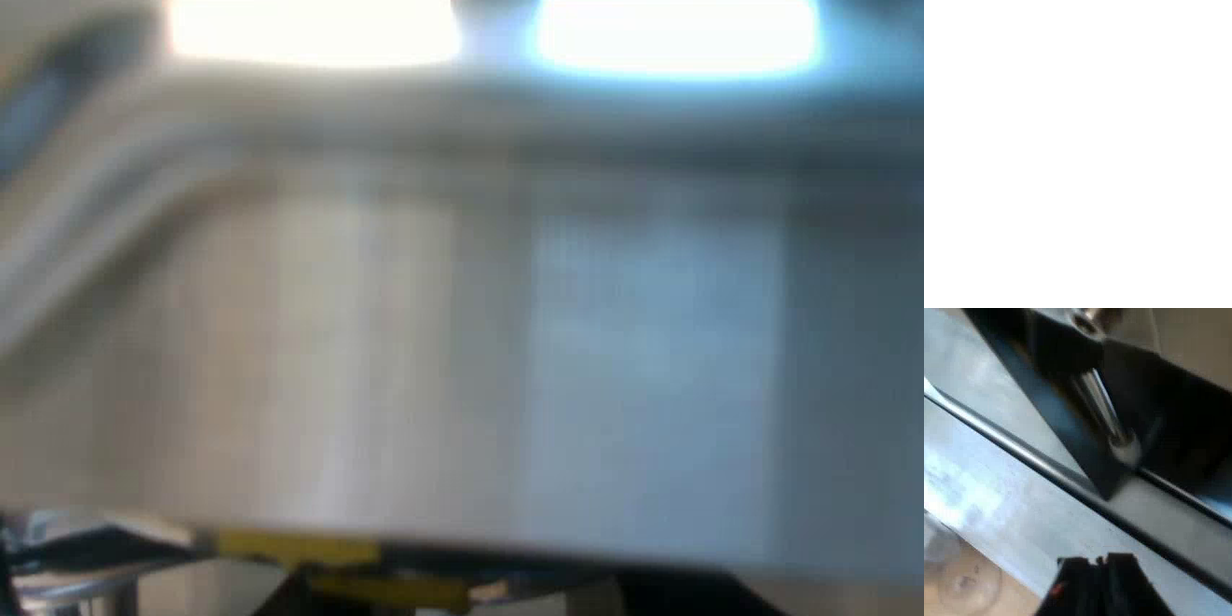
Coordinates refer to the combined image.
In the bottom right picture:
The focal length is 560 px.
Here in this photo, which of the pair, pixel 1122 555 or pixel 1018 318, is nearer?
pixel 1122 555

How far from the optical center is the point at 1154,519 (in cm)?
26.8

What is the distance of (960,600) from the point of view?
0.306m

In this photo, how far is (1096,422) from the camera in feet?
0.745

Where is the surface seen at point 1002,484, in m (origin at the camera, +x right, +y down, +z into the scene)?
(-0.040, 0.012, 0.299)

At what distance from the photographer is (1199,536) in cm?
25.9

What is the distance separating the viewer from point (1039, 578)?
275 mm

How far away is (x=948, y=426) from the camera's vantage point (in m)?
0.321

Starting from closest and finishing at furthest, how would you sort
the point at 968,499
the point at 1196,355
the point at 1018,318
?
the point at 1196,355 < the point at 1018,318 < the point at 968,499

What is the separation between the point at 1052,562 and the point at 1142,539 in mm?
46

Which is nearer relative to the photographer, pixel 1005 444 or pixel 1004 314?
pixel 1004 314

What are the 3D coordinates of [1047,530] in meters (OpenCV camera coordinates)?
(-0.015, 0.034, 0.283)

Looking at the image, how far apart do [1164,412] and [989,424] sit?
98mm

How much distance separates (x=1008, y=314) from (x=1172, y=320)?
0.075 meters

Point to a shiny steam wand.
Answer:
(1102, 410)

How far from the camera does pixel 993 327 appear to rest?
161 millimetres

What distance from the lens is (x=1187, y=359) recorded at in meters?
0.099

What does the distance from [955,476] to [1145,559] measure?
11.4 cm
